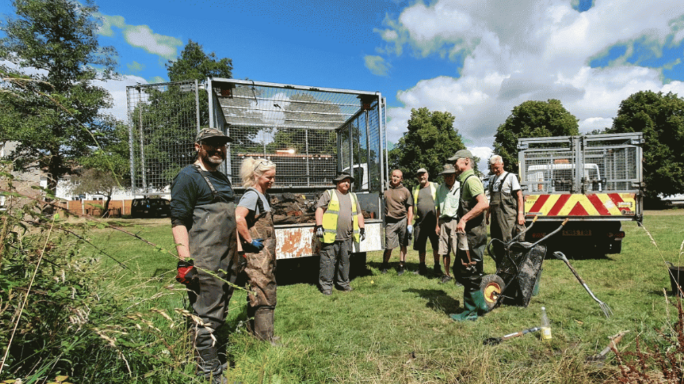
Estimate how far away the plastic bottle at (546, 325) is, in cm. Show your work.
Edges: (544, 307), (546, 339)
Actual span ≈ 27.5 cm
Apparent span = √((546 - 544)² + (339 - 307)²) = 32 px
Focal length ≈ 360 px
Depth = focal length × actual span / apparent span = 360 × 27.5 / 32 = 309.4 cm
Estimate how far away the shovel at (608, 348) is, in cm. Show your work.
Edges: (592, 361), (626, 330)
Actual span ≈ 31.3 cm
Apparent span = √((626 - 592)² + (361 - 330)²) = 46 px
Depth = focal length × actual span / apparent span = 360 × 31.3 / 46 = 245.0 cm
